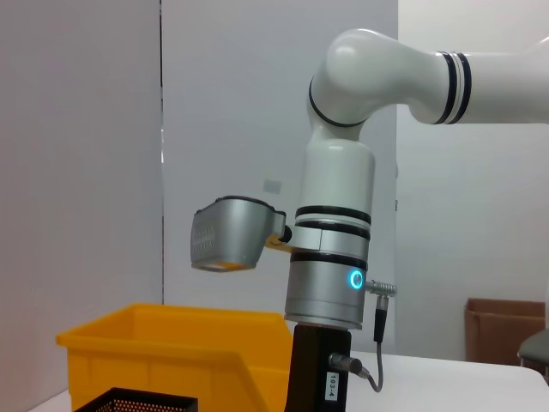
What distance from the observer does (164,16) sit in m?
0.91

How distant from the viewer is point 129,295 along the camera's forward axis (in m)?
0.82

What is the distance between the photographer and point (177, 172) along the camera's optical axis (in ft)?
3.00

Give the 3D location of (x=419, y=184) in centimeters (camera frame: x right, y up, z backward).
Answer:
(76.0, 12.3, -265.4)

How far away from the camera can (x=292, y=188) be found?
0.87m

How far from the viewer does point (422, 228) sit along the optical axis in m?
2.65

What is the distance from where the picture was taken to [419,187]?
8.708 ft

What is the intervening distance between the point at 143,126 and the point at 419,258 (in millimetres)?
2073

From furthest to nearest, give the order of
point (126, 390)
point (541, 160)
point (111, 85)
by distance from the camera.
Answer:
point (541, 160) → point (111, 85) → point (126, 390)

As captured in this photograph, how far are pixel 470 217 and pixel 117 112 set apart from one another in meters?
2.18

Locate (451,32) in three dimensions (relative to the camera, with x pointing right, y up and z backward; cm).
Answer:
(87.7, 84.7, -253.2)

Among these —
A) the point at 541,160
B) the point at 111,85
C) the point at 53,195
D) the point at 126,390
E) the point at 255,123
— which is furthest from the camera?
the point at 541,160

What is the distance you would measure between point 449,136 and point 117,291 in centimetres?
219.4

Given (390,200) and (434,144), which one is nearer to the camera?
(390,200)

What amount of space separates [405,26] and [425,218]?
3.144 feet

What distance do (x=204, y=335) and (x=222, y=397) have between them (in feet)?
0.45

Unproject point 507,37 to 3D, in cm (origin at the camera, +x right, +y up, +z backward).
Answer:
(111.6, 80.2, -247.1)

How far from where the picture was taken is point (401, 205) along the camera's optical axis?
2.68m

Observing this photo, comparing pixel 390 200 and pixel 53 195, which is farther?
pixel 390 200

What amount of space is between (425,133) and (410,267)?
2.234ft

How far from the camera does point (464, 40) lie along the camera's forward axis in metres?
2.52

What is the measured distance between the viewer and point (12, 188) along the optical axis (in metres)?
0.59
